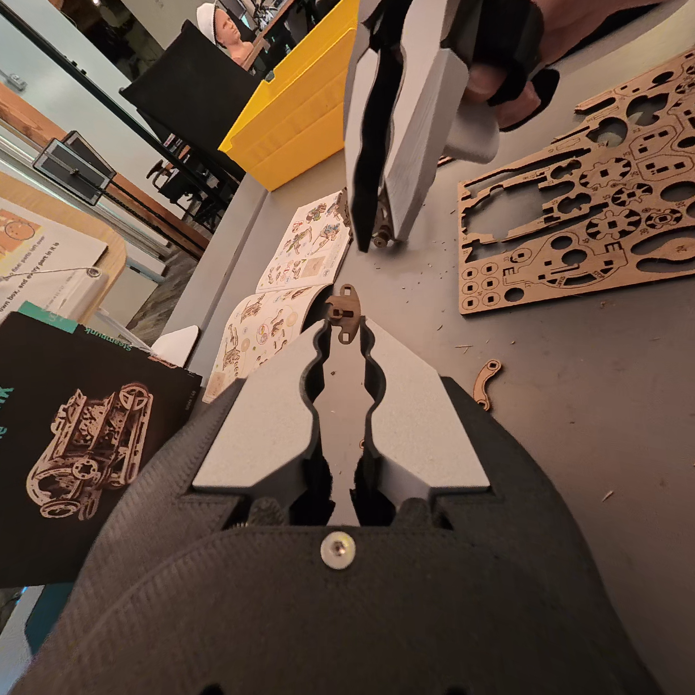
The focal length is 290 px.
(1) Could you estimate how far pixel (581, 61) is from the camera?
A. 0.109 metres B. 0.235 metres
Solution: B
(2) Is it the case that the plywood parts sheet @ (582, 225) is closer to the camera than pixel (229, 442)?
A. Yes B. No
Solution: B
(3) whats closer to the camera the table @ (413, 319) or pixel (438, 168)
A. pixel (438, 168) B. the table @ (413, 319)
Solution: B
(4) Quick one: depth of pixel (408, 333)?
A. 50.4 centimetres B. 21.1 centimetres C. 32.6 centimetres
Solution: B
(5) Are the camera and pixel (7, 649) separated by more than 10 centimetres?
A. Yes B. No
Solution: A
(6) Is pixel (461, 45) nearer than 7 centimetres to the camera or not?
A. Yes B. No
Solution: B
